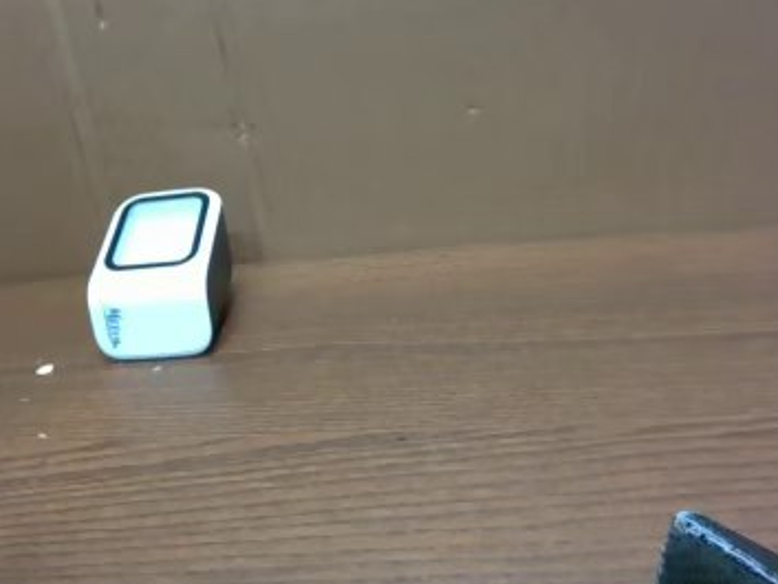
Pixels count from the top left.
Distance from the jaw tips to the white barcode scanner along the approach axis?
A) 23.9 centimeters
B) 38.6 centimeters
B
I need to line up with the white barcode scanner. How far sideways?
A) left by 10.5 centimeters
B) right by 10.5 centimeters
A
